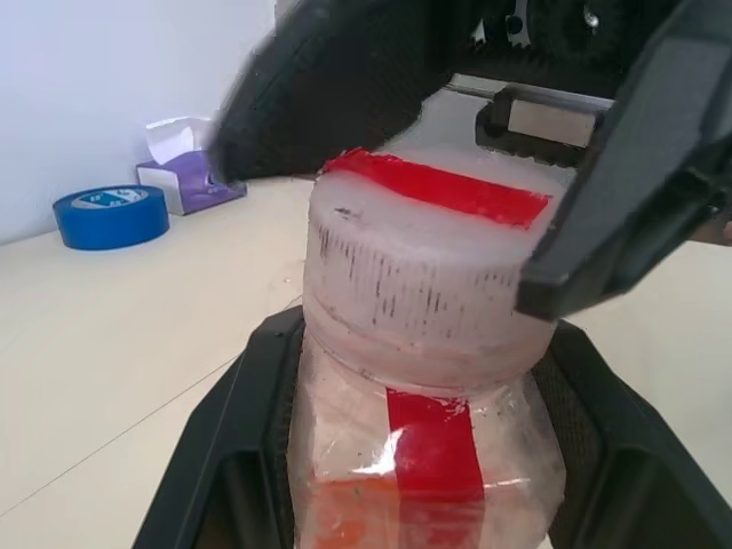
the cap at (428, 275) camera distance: 0.055 m
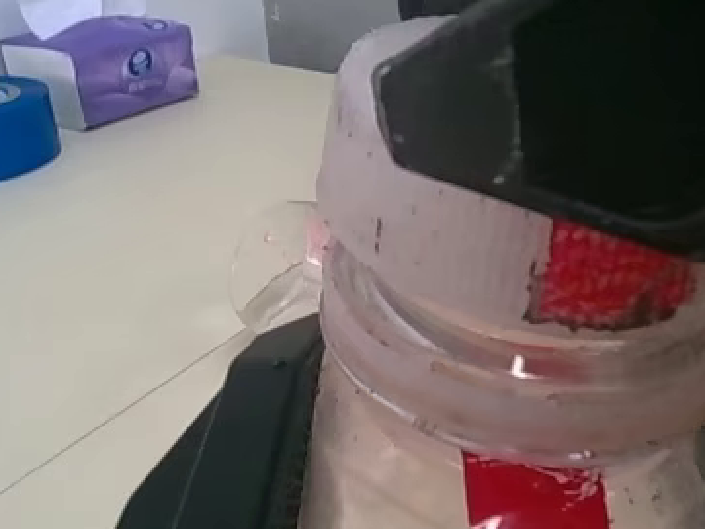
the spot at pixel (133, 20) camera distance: 0.655 m
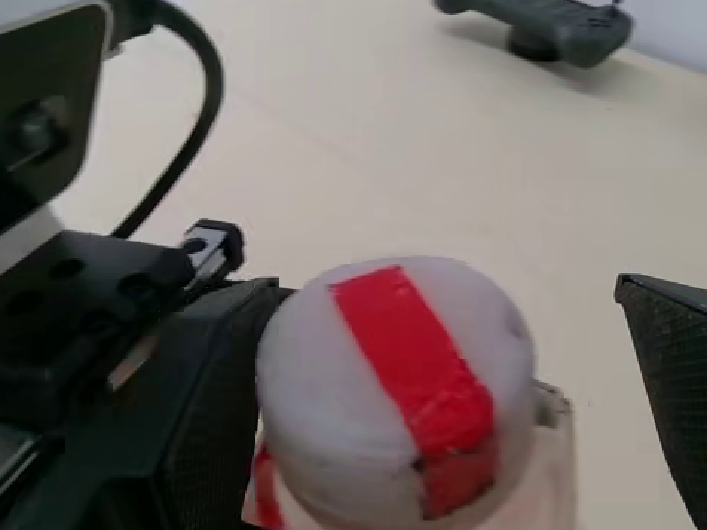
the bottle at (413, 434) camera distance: 0.074 m
